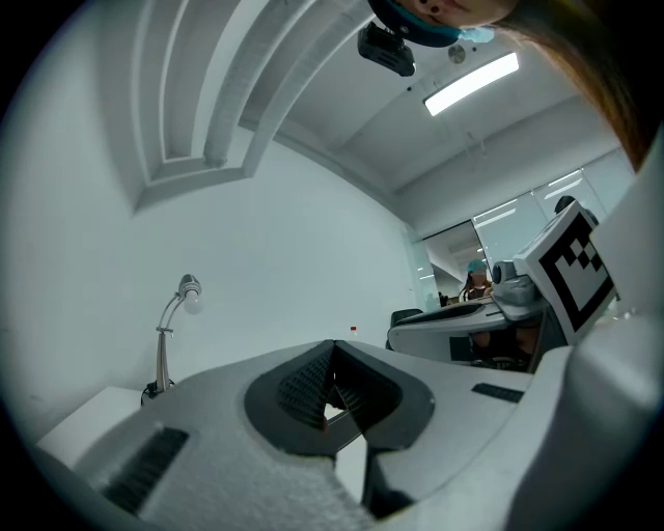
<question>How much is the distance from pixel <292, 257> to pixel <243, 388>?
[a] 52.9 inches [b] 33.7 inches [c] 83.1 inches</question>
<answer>[b] 33.7 inches</answer>
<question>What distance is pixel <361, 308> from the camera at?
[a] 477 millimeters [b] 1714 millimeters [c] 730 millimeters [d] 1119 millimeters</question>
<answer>[d] 1119 millimeters</answer>
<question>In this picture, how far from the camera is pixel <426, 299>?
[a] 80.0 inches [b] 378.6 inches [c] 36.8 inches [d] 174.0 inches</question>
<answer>[a] 80.0 inches</answer>
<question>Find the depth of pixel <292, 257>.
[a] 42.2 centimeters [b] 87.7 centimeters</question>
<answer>[b] 87.7 centimeters</answer>
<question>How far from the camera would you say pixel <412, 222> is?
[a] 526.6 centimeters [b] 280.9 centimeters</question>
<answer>[b] 280.9 centimeters</answer>
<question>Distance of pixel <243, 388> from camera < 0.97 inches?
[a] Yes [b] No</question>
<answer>[b] No</answer>
